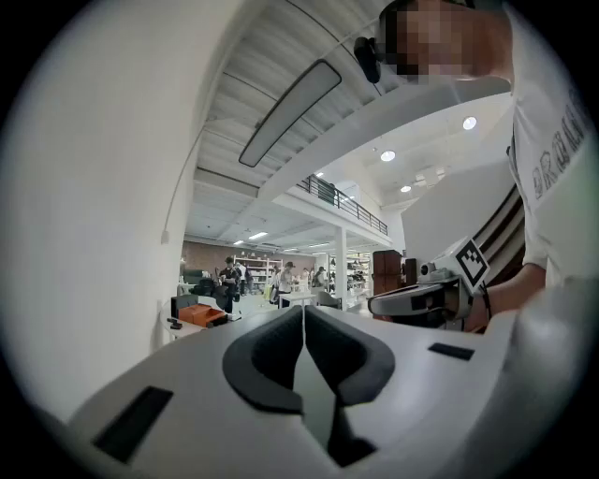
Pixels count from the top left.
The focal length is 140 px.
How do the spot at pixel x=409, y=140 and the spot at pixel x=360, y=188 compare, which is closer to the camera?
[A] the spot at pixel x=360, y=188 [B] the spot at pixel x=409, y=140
[B] the spot at pixel x=409, y=140
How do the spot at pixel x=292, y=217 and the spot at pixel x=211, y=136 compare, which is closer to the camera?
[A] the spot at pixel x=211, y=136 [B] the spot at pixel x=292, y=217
[A] the spot at pixel x=211, y=136
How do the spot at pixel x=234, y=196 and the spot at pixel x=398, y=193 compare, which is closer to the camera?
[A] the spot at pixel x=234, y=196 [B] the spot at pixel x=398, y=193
[A] the spot at pixel x=234, y=196
